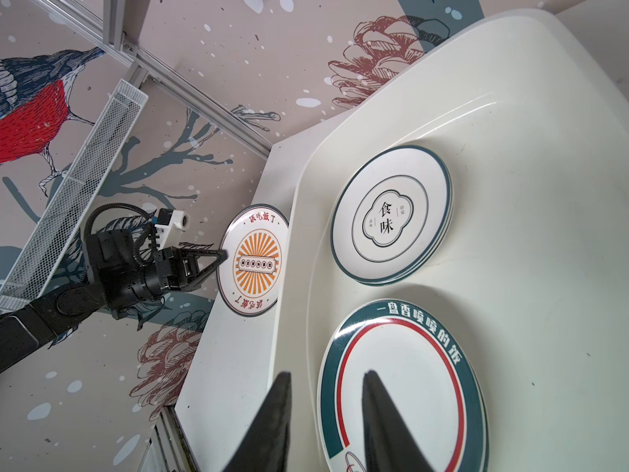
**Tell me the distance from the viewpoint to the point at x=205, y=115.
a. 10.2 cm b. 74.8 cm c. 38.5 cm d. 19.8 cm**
b

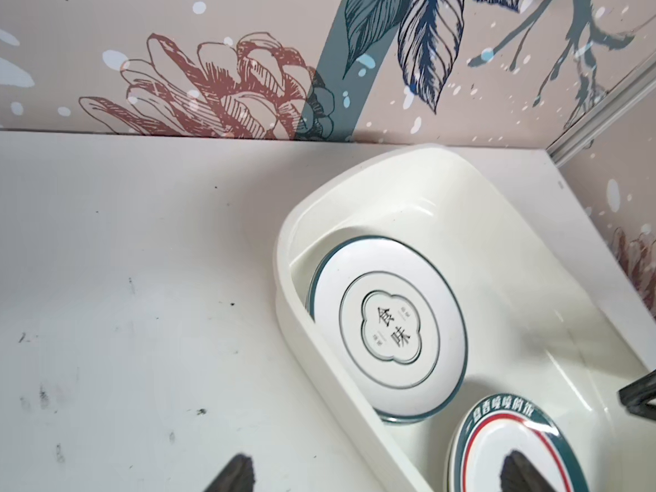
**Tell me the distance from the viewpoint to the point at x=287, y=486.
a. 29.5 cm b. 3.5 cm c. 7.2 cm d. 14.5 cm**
a

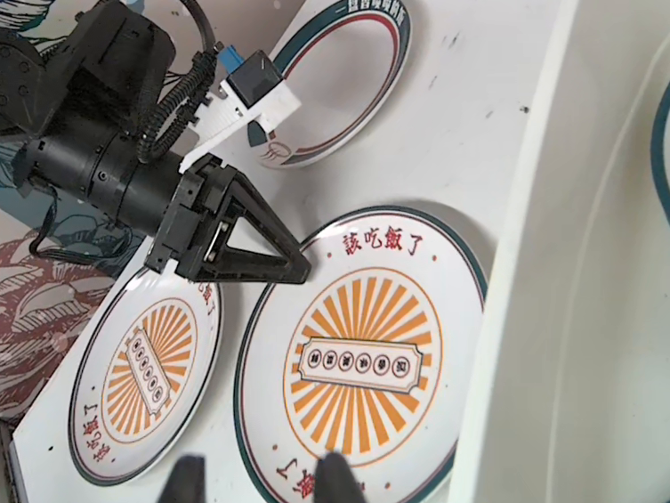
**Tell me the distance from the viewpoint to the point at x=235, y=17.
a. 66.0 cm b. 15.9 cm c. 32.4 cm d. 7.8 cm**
a

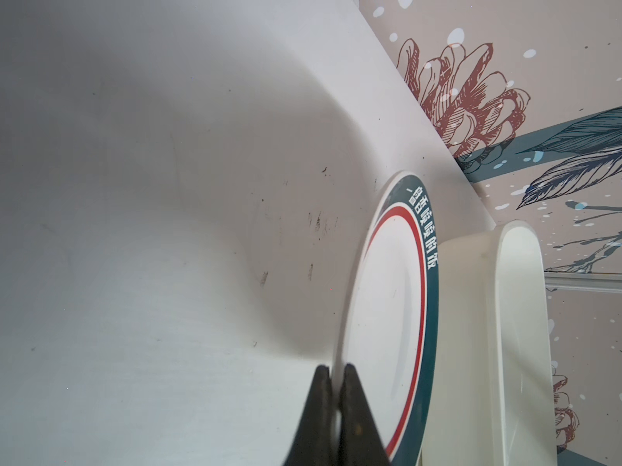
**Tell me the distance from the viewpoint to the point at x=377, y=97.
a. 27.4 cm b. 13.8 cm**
a

